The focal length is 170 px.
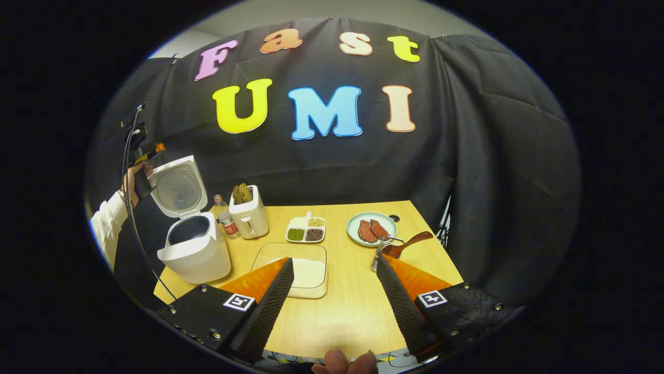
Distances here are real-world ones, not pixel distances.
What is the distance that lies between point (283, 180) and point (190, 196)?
0.476 metres

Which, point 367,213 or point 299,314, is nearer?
point 299,314

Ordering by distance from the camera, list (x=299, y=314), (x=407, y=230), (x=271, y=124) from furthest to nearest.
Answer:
(x=271, y=124)
(x=407, y=230)
(x=299, y=314)

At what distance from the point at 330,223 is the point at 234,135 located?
2.175 ft

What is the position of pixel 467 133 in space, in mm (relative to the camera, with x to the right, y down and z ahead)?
(682, -331, 604)

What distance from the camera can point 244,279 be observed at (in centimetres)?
9.4

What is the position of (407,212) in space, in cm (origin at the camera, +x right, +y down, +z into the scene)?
(34.9, 11.8, 72.9)

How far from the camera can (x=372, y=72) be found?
2.095ft

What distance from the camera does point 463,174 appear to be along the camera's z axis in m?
0.671

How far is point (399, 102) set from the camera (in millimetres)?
713

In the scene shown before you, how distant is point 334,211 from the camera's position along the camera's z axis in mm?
766

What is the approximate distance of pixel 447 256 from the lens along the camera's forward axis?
0.459 meters

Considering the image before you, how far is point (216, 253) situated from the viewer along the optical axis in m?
0.377

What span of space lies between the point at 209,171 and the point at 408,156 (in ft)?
3.575

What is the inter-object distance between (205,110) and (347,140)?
797 mm

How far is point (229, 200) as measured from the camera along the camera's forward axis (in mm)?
819

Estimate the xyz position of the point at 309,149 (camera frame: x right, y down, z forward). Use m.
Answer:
(-0.113, -0.222, 0.788)

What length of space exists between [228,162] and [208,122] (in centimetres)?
27.9

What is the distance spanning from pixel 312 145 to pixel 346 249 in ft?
1.795

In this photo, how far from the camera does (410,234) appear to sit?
599 millimetres

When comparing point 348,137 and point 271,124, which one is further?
point 348,137

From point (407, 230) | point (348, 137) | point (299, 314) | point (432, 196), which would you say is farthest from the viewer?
point (432, 196)

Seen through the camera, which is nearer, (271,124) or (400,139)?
(271,124)
